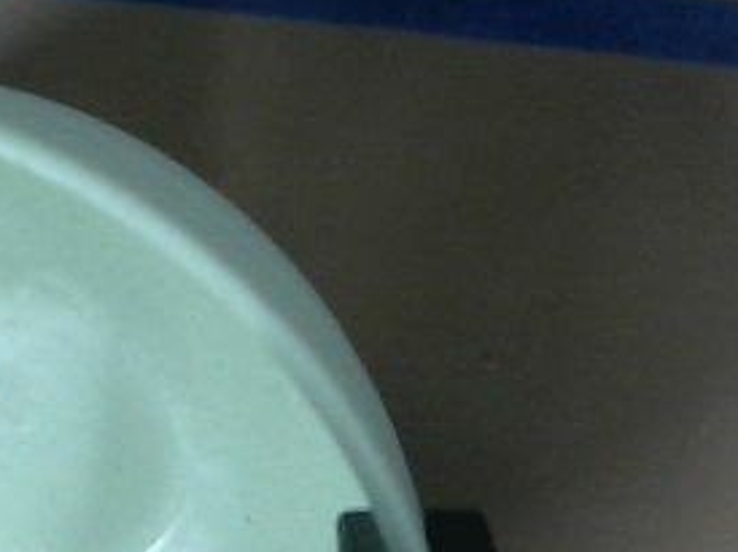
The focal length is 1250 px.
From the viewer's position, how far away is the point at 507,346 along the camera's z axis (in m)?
0.20

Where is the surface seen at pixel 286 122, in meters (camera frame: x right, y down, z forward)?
(-0.013, -0.023, 0.190)

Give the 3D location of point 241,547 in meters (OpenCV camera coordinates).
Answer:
(-0.018, 0.037, 0.178)

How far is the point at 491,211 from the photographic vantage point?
194mm

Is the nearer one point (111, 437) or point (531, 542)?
point (111, 437)

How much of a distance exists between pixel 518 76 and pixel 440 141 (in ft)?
0.05

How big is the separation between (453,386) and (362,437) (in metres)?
0.07

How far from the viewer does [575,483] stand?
0.21 metres

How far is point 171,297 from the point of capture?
6.63 inches

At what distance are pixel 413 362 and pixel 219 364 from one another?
0.140ft

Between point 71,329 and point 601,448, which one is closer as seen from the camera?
point 71,329

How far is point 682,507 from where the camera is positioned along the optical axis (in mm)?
211

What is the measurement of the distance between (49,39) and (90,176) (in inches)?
2.31

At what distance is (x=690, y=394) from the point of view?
0.20 m

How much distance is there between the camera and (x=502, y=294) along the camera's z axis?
199 mm

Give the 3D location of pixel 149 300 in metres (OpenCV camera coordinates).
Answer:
(-0.030, 0.003, 0.170)

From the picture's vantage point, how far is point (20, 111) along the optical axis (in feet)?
0.48

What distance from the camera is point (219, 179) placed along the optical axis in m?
0.20

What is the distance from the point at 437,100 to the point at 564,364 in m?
0.05

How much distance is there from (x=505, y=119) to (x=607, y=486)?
0.210 feet
